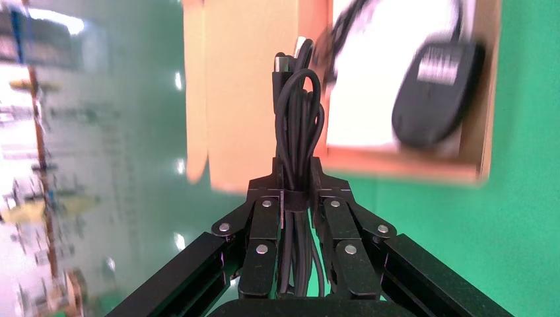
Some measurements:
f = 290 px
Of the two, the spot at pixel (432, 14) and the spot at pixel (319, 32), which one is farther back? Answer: In terms of distance to the camera, between the spot at pixel (432, 14) and the spot at pixel (319, 32) the larger belongs to the spot at pixel (319, 32).
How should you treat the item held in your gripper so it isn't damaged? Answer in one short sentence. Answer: Hold the bundled cable gently and avoid pulling or sharply bending it.
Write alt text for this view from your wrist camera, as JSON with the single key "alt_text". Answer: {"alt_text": "A black gripper holds a bundled black cable above a green surface, near an open cardboard box."}
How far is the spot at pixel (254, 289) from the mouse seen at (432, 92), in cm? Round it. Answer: The real-world distance between the spot at pixel (254, 289) and the mouse seen at (432, 92) is approximately 24 cm.
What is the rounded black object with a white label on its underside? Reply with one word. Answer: Mouse
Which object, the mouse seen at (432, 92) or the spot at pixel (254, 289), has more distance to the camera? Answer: Looking at the mouse seen at (432, 92) and the spot at pixel (254, 289), the one further back is the mouse seen at (432, 92).
